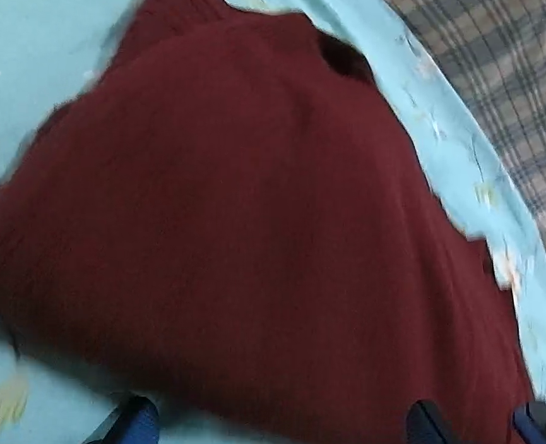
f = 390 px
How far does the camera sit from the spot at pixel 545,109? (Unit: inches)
19.8 inches.
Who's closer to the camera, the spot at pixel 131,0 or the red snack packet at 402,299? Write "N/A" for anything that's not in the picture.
N/A
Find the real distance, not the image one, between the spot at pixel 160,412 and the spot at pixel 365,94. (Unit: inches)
9.3 inches.
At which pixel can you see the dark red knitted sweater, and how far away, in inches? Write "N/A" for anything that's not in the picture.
240,203, 5.6 inches
